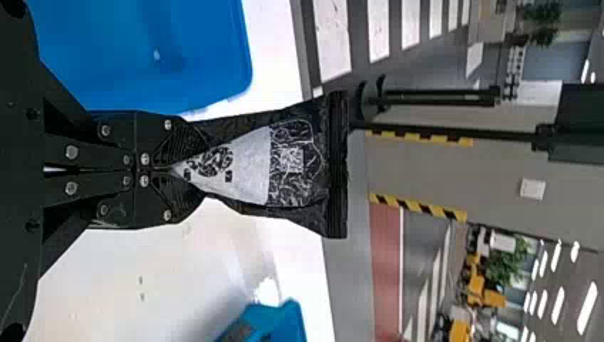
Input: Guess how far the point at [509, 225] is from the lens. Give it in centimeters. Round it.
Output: 214
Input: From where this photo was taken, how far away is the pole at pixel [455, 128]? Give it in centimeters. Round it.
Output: 140
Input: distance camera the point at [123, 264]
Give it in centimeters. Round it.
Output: 31
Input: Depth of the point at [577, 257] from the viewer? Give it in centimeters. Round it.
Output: 655
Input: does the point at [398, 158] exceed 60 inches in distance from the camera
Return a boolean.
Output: true
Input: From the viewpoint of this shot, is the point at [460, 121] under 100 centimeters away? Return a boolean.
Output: false
